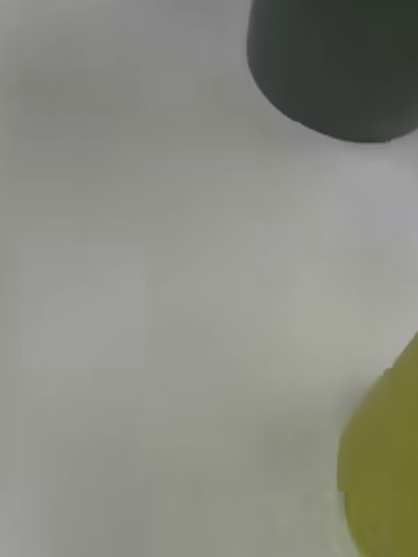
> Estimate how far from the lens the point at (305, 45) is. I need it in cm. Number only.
52.4
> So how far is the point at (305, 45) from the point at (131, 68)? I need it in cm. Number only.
13.3
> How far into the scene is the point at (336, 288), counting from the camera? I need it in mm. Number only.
528
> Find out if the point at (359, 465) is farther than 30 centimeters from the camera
yes
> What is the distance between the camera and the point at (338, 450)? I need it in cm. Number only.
47.3
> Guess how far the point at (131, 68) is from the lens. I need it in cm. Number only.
58.4
